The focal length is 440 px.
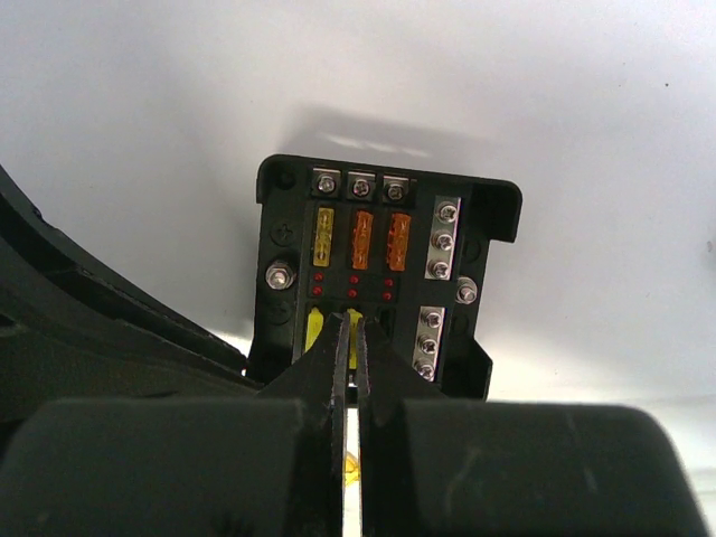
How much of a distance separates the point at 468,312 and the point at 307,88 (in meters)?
0.099

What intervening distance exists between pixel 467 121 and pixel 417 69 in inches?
1.03

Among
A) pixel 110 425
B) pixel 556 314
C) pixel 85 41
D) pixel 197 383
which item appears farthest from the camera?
pixel 556 314

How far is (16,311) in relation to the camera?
0.272 ft

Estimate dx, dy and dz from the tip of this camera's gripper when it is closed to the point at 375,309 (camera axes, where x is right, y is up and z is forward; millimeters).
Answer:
(11, 5, 2)

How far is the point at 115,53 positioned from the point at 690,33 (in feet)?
0.688

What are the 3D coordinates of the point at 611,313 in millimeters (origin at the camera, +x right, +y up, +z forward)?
(110, -19, 191)

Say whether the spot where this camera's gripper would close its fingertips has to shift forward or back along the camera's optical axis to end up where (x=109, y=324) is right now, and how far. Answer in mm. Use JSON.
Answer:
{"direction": "back", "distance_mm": 43}

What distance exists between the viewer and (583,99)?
167mm

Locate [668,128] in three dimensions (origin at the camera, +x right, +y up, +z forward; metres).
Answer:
(0.123, 0.057, 0.174)

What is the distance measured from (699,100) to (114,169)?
0.225 m

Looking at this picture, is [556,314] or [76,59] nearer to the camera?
[76,59]

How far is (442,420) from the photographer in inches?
1.28

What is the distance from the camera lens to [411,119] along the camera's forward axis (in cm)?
16.2

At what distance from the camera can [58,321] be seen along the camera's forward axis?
0.090 metres

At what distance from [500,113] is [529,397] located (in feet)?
0.403

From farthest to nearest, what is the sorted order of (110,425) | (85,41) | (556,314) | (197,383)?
(556,314)
(85,41)
(197,383)
(110,425)

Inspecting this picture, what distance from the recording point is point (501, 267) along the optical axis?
0.180 m

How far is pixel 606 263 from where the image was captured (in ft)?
0.606

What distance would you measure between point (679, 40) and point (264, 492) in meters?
0.213

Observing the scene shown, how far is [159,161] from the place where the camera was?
0.156 meters

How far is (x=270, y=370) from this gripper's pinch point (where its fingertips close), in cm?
3.2

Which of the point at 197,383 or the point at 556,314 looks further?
the point at 556,314

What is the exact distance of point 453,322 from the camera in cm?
16.3

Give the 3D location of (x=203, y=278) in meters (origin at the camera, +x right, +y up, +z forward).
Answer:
(-0.060, -0.003, 0.167)

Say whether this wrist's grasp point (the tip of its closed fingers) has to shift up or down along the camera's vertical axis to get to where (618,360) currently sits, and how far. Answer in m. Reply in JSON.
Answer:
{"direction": "down", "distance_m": 0.023}

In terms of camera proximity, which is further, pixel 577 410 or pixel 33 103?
pixel 33 103
